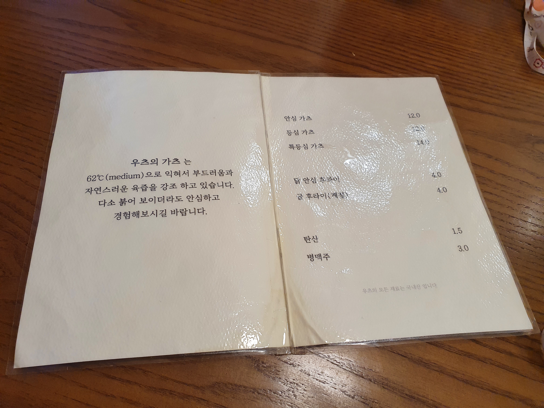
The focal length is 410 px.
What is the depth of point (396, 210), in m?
0.286
